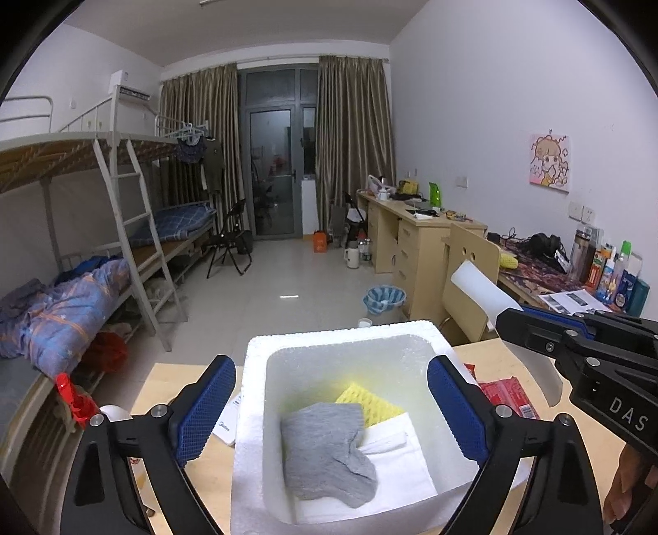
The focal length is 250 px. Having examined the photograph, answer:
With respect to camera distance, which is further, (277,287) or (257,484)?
(277,287)

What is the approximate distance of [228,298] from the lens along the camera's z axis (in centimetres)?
211.2

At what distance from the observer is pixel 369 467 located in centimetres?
17.9

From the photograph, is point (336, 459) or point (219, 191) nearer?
point (336, 459)

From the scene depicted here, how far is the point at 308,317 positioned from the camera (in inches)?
73.74

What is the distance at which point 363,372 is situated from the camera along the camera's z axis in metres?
0.231

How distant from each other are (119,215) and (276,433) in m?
1.554

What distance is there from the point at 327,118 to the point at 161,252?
2.679 meters

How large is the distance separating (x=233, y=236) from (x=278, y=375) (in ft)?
8.888

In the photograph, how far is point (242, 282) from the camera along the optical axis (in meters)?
2.408

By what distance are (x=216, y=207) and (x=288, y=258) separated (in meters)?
1.313

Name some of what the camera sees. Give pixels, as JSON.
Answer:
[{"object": "cartoon poster", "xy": [550, 161]}]

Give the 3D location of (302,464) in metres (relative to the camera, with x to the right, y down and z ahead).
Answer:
(-0.024, 0.147, 0.172)

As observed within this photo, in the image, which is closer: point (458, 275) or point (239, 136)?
point (458, 275)

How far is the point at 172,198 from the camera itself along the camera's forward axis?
3.000 meters

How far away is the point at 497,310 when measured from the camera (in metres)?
0.119

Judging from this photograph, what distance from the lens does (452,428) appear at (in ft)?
0.266

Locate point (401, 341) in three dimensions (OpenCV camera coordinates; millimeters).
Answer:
(65, 51, 223)
